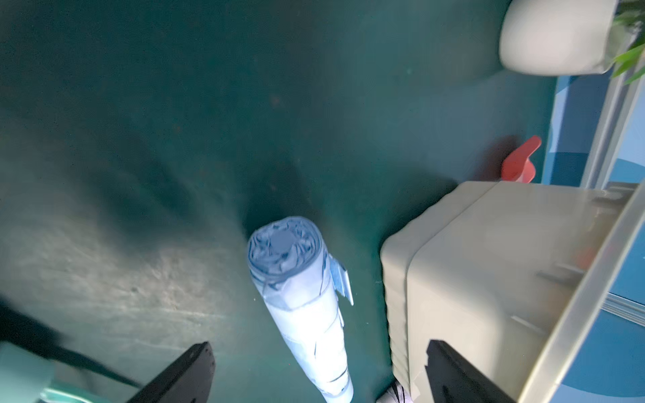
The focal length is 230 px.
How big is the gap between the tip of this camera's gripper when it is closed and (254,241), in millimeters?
63

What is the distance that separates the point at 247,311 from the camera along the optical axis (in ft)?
0.548

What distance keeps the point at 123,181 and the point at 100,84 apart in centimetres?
3.8

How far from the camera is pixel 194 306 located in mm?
143

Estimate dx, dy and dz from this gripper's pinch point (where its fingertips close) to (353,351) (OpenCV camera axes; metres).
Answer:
(0.041, 0.102, 0.172)

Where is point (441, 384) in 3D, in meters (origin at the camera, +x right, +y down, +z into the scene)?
(0.042, 0.055, 0.078)

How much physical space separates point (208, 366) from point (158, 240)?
0.071 m

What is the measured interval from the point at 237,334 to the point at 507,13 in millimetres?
379

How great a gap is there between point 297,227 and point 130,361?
0.402 ft

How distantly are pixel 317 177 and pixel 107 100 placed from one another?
0.377 feet

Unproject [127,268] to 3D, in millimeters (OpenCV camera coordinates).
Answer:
(-100, 26, 117)

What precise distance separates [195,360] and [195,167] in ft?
0.282

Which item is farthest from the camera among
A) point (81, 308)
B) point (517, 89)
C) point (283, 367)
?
point (517, 89)

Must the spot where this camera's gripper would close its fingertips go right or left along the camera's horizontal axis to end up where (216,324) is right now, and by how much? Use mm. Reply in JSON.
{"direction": "left", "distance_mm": 71}

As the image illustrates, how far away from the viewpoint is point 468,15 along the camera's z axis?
0.202 m

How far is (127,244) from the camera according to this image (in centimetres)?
11.4

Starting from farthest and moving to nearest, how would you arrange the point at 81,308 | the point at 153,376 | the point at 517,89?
the point at 517,89 → the point at 153,376 → the point at 81,308

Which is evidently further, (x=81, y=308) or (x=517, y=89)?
(x=517, y=89)

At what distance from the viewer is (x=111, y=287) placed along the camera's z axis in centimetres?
11.6

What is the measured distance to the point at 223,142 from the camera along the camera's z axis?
12.5cm

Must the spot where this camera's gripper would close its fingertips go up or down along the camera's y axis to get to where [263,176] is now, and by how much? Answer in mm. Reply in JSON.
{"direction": "up", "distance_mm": 73}

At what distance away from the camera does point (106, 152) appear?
10.0 cm

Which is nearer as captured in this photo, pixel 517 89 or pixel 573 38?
pixel 573 38

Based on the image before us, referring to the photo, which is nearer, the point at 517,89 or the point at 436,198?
the point at 436,198

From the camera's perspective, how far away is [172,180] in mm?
117

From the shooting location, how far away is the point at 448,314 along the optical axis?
16.4 cm

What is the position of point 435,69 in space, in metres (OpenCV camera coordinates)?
(0.103, -0.120, 0.200)
